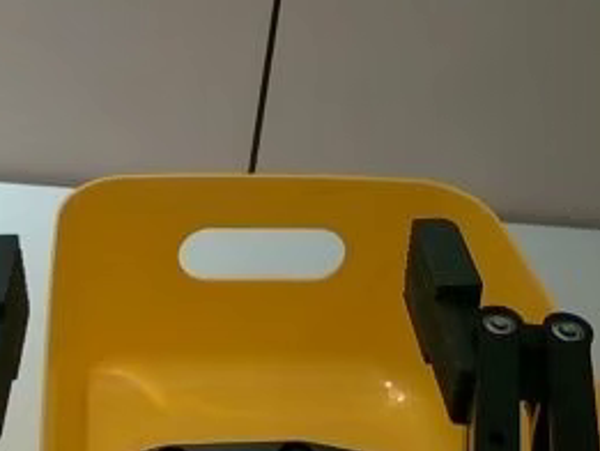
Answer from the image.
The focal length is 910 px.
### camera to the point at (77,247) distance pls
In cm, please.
Looks like 40.2 centimetres.

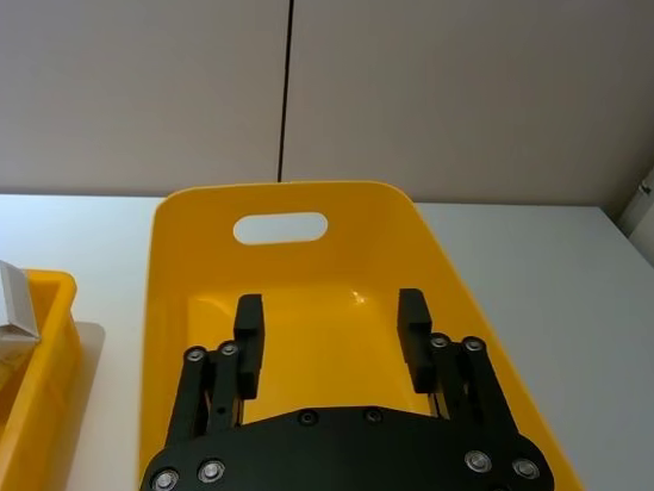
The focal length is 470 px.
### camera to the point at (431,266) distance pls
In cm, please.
Looks like 36.4 centimetres.

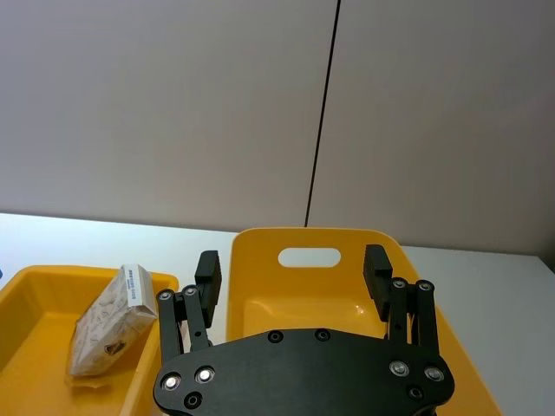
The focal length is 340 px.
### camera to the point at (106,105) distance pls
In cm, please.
Looks like 48.1 centimetres.

